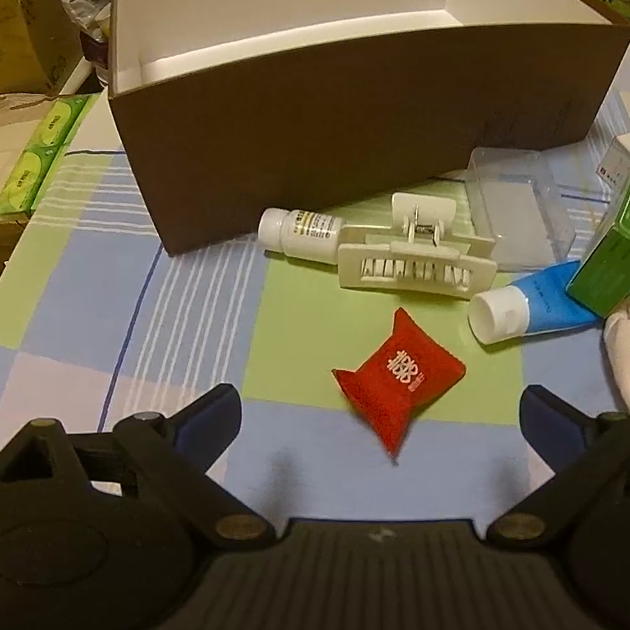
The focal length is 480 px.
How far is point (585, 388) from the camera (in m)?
0.246
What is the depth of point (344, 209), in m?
0.309
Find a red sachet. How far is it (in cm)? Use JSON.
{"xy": [410, 372], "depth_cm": 21.9}
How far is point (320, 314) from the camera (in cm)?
26.2
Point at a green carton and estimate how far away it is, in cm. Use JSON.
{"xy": [623, 251], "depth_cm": 22.6}
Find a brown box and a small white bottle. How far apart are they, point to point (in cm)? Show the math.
Brown box: at (5, 46), depth ~ 71.7 cm
Small white bottle: at (299, 234), depth ~ 26.2 cm
Difference in the image plane ~ 92.6 cm
Depth difference = 71.7 - 26.2 = 45.5 cm
Total distance = sqrt(difference in the image plane**2 + depth difference**2) = sqrt(92.6**2 + 45.5**2) = 103.2 cm
